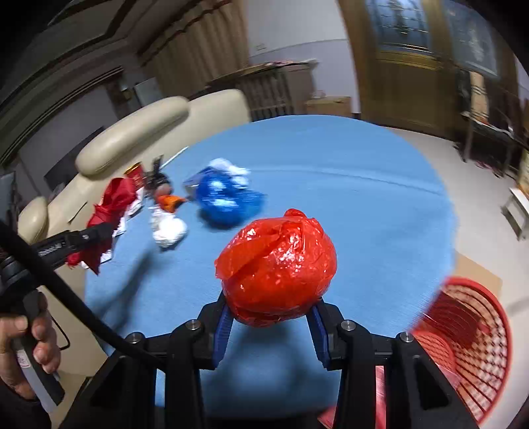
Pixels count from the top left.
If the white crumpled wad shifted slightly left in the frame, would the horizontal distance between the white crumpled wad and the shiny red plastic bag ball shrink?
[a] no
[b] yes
a
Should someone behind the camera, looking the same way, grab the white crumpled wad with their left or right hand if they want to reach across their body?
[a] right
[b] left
a
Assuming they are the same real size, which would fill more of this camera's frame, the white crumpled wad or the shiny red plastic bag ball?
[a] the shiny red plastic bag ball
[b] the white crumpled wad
a
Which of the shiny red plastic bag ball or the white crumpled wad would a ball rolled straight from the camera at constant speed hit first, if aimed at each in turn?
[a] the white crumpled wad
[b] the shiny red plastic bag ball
b
